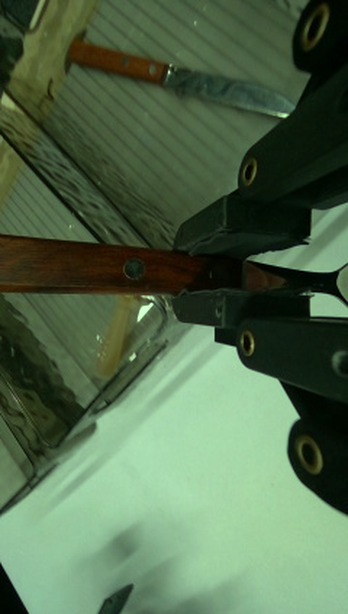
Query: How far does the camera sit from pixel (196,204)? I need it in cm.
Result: ~24 centimetres
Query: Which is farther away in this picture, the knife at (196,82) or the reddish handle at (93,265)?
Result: the knife
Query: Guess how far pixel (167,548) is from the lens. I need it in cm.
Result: ~30 centimetres
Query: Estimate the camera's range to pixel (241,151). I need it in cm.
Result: ~22 centimetres
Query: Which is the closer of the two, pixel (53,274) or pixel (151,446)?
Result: pixel (53,274)
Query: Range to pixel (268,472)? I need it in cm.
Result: ~25 centimetres
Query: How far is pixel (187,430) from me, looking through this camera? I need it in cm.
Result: ~27 centimetres
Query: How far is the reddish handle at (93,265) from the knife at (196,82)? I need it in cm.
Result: ~22 centimetres
